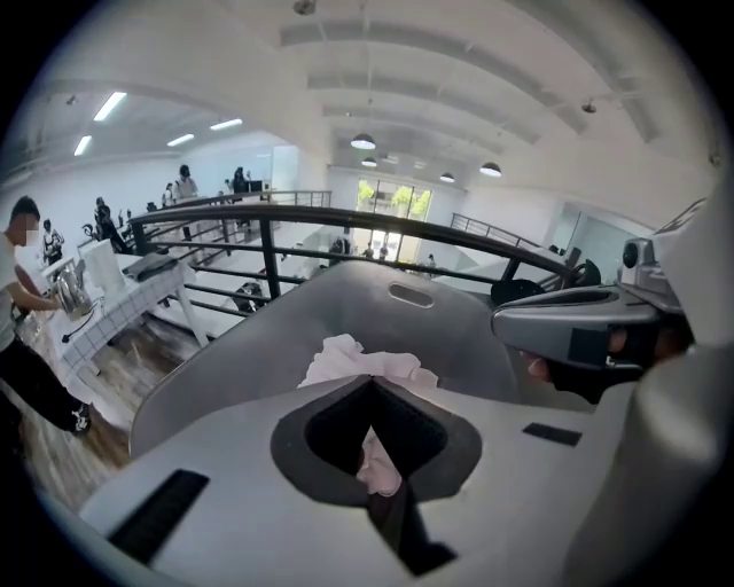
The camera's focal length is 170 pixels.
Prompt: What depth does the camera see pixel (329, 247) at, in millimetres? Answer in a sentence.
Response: The estimated depth of pixel (329, 247) from the camera is 7987 millimetres.

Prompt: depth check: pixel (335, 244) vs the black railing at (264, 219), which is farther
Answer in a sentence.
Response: Between the black railing at (264, 219) and pixel (335, 244), the one that lies farther from the camera is pixel (335, 244).

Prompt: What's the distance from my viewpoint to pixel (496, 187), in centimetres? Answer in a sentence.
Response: In camera coordinates, pixel (496, 187) has a depth of 473.2 centimetres.

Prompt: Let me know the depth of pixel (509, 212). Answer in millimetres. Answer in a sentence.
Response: From where the picture was taken, pixel (509, 212) is about 4243 millimetres away.

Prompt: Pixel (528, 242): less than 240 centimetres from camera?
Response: No

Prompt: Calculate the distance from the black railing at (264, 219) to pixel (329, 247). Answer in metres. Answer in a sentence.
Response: The segment joining the black railing at (264, 219) and pixel (329, 247) has a length of 7.557 metres.

